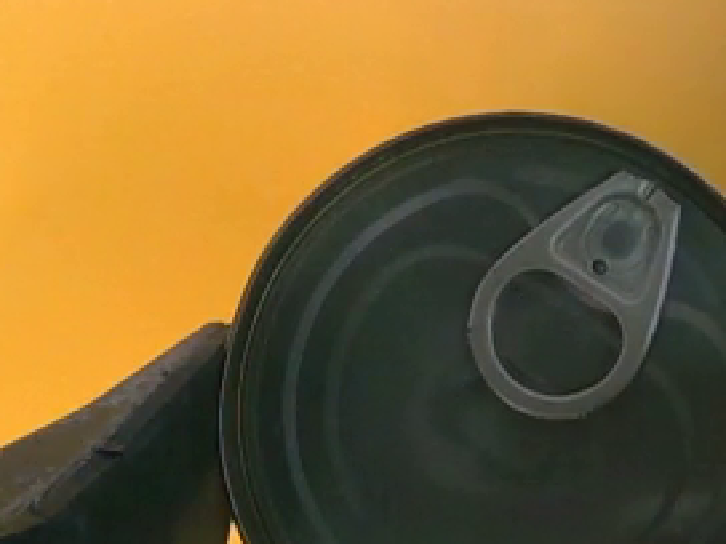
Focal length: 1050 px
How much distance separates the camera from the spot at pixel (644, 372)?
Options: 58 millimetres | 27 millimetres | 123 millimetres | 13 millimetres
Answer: 123 millimetres
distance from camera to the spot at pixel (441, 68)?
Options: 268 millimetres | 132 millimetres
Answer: 268 millimetres
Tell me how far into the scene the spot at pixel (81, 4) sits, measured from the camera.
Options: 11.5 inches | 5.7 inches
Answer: 11.5 inches
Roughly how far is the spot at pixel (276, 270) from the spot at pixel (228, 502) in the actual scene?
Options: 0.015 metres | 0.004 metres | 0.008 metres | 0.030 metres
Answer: 0.030 metres
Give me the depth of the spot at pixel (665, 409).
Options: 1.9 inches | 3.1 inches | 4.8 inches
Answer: 4.8 inches
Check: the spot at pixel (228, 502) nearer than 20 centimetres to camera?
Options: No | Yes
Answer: Yes
